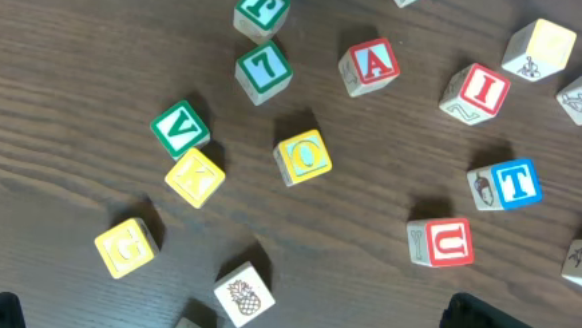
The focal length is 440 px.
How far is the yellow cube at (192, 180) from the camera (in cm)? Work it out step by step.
True size ~ 3.0 cm
Endpoints: (180, 195), (210, 160)
Size in the image = sqrt((210 - 180)**2 + (195 - 160)**2) = 46 px
Distance = focal length * true size / size in the image = 440 * 3.0 / 46 = 28.7 cm
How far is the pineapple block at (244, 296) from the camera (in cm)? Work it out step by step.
True size ~ 3.2 cm
Endpoints: (229, 273), (257, 315)
Size in the image = sqrt((257 - 229)**2 + (315 - 273)**2) = 50 px
Distance = focal length * true size / size in the image = 440 * 3.2 / 50 = 28.2 cm
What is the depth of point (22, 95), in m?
0.326
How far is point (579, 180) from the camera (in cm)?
32.8
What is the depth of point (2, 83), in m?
0.327
